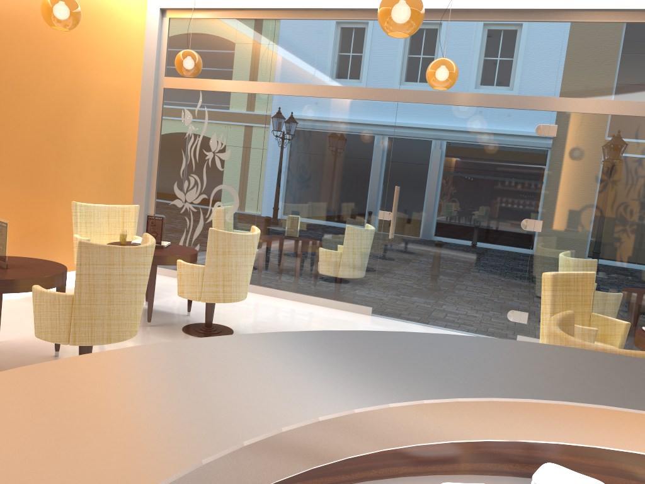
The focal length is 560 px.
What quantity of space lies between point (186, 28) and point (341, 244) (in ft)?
11.4

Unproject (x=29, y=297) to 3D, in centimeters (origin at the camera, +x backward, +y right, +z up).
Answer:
(-576, -302, -57)

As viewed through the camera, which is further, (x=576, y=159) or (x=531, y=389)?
(x=576, y=159)

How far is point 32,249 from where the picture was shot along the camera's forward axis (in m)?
6.17

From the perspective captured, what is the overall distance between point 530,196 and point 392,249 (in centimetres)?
161

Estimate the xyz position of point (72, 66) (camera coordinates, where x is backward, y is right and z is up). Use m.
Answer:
(-6.32, -2.83, 1.98)

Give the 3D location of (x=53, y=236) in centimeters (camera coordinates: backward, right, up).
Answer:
(-642, -309, 7)

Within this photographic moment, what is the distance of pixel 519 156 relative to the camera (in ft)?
19.5

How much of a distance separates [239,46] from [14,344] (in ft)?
14.4

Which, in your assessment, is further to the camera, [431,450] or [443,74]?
[443,74]

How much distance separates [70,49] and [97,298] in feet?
13.3

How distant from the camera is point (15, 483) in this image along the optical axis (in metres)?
0.72

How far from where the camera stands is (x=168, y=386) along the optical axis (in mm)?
1091

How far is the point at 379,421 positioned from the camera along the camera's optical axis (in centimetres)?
112

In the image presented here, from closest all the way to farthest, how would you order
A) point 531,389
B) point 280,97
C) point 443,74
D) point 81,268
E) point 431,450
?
point 531,389 → point 431,450 → point 81,268 → point 443,74 → point 280,97

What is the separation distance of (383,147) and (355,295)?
177 cm

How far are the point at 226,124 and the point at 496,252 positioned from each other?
3663 millimetres

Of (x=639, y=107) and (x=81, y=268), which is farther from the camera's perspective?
(x=639, y=107)

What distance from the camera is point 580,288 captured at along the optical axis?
186 inches

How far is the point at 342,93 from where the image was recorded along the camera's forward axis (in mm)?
6561

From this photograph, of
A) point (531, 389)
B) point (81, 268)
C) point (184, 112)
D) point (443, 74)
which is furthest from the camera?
point (184, 112)

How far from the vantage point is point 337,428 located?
106 cm

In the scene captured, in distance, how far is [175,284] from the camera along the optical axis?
7135 mm
